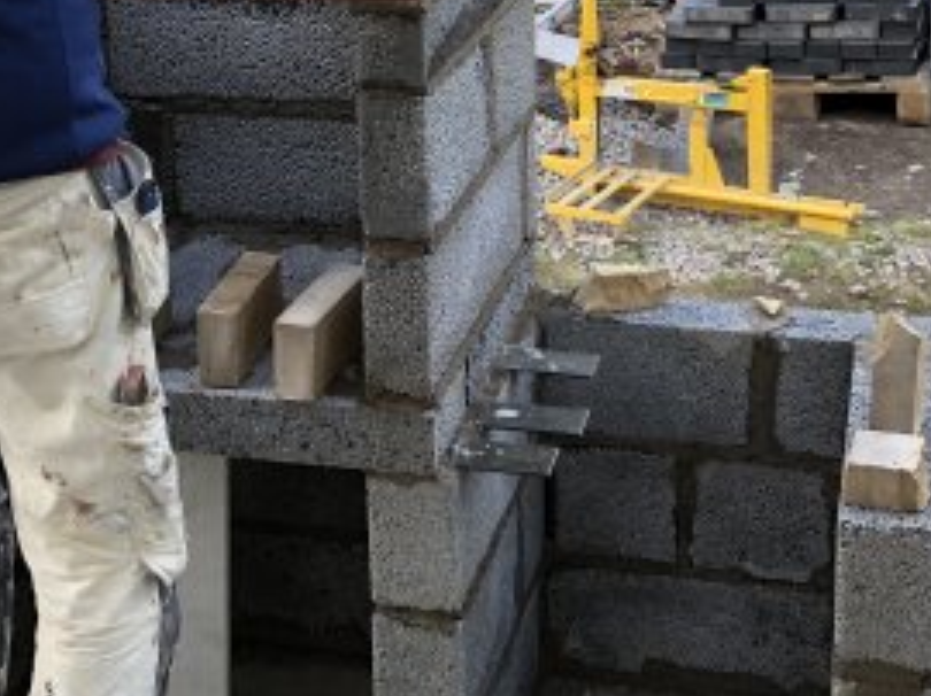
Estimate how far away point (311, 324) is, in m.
3.316
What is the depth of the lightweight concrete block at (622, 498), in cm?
404.3
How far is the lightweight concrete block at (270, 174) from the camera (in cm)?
377.0
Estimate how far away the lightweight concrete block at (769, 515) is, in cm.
395.1
